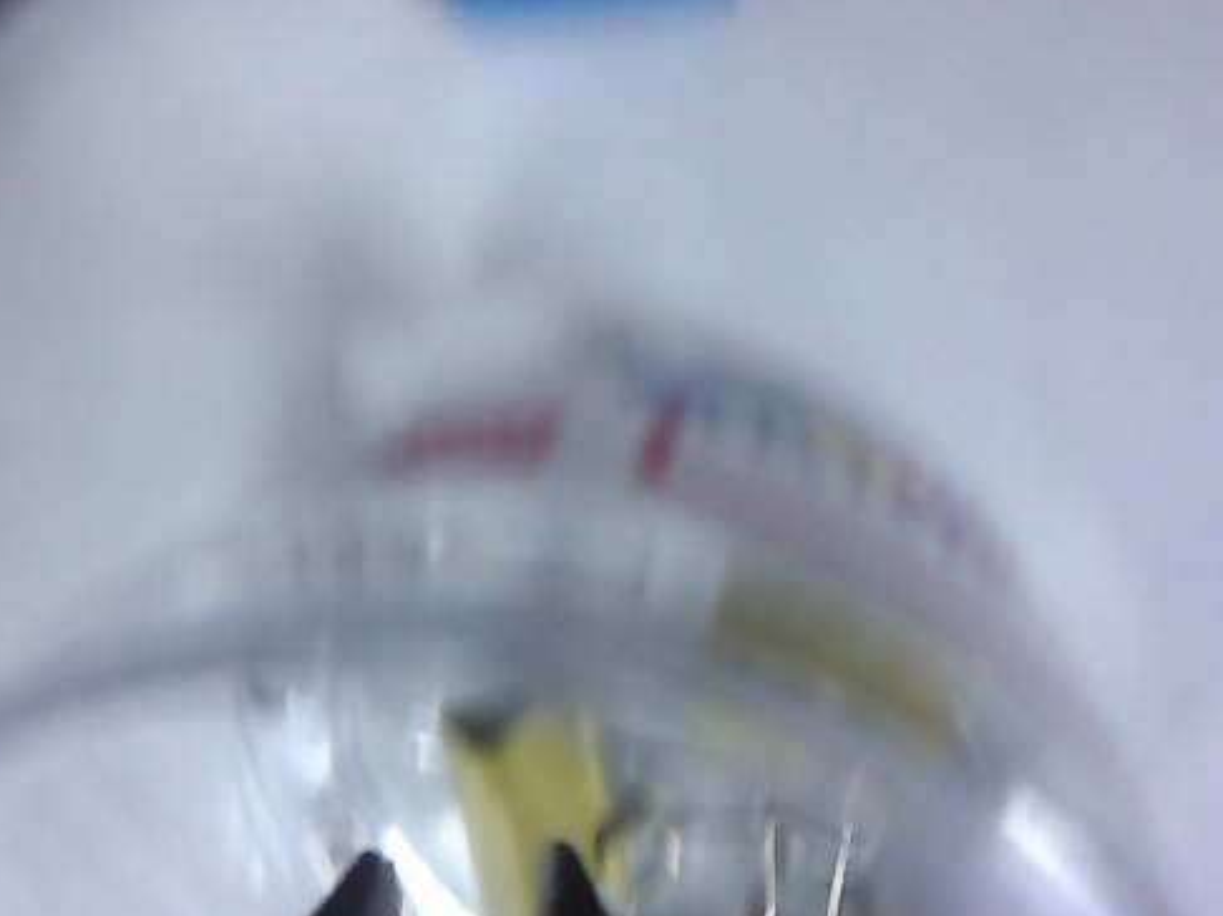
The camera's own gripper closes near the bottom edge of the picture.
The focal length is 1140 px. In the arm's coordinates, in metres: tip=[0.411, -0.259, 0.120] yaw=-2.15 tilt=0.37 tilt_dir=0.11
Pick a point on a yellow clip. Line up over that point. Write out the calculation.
Yellow clip: at (514, 788)
Going straight down, the gripper lands at: (574, 702)
Error right in the image ≈ -0.007 m
Error up in the image ≈ -0.012 m
Image right, in the arm's axes = (cos(yaw), sin(yaw)) = (cos(-2.15), sin(-2.15)) = (-0.547, -0.837)
Image up, in the arm's axes = (-sin(yaw), cos(yaw)) = (0.837, -0.547)
Move = error right × image right + error up × image up = -0.007 × (-0.547, -0.837) + (-0.012) × (0.837, -0.547) = (-0.006, 0.012) m
New position = tip + move = (0.411, -0.259) + (-0.006, 0.012) = (0.405, -0.247) m
Length of the move = √((-0.006)² + 0.012²) = 0.013 m
Lined up already (within 0.02 m)? 0.013 < 0.02, so yes
